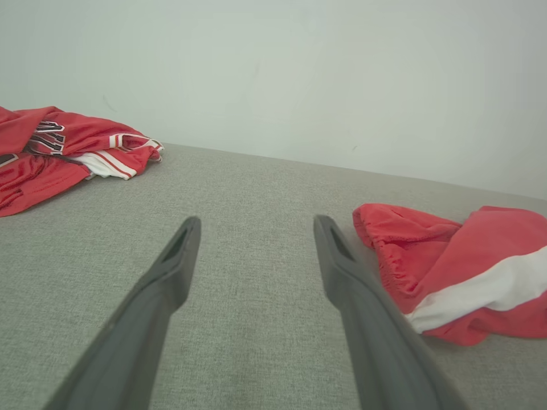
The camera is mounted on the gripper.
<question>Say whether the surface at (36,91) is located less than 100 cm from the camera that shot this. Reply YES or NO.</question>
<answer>YES.</answer>
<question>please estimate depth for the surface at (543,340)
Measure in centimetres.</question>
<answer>25</answer>
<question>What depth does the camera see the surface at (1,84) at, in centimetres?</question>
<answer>58</answer>
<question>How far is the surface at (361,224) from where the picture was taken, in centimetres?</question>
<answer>29</answer>
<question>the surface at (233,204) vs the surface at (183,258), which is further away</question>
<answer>surface at (233,204)</answer>
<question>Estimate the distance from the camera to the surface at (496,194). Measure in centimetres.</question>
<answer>54</answer>
